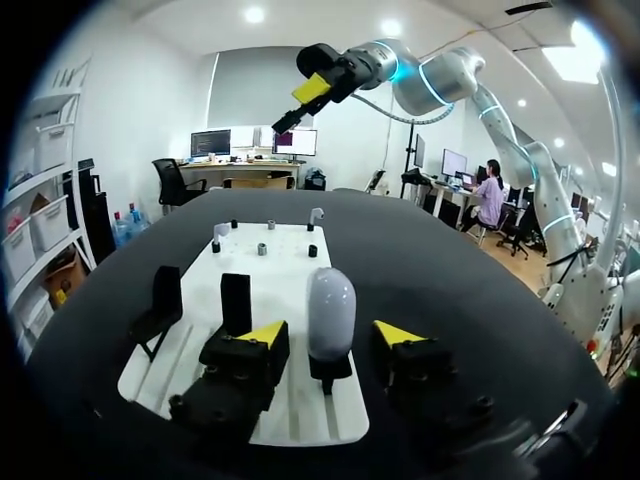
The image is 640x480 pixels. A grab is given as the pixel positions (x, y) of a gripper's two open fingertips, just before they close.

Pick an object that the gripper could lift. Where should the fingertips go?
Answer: [[283, 331], [370, 334]]

